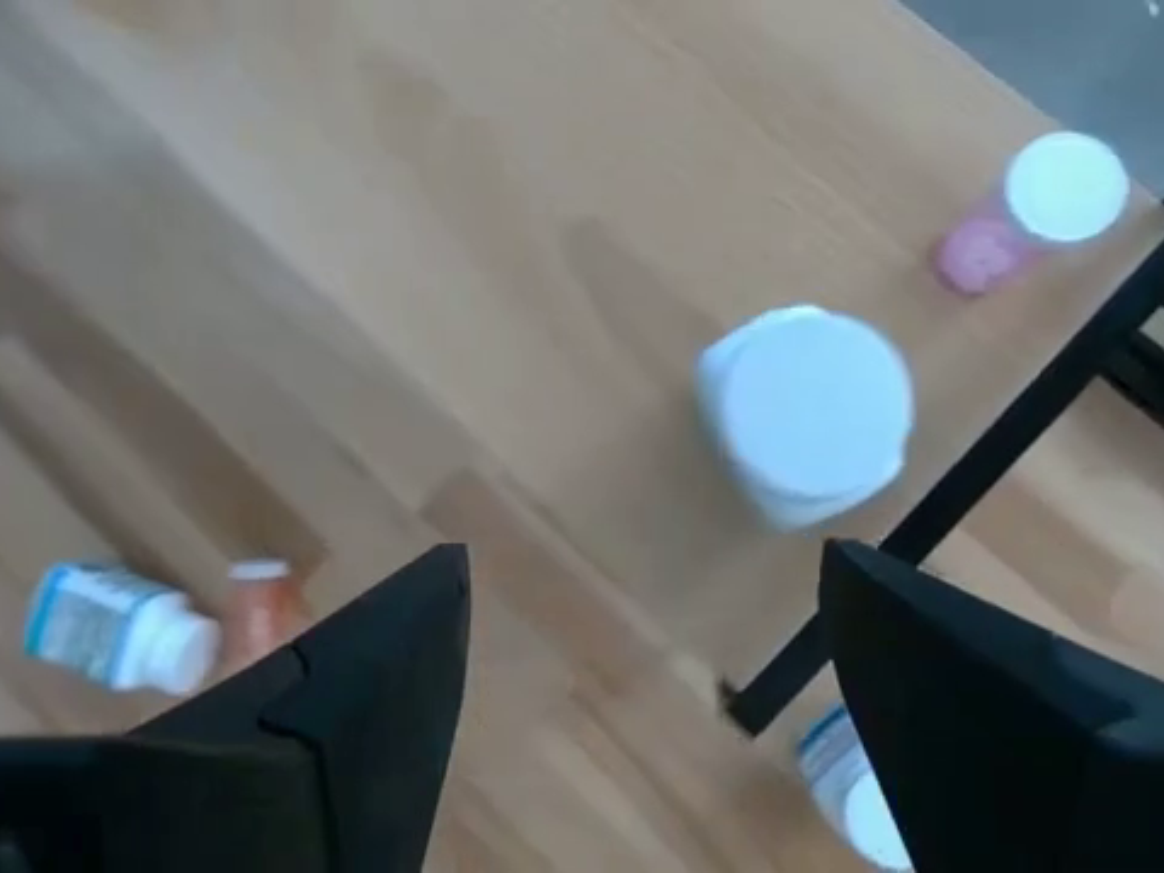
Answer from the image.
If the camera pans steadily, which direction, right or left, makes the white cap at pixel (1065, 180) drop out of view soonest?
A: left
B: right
A

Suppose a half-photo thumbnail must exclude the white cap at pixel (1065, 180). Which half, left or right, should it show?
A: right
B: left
B

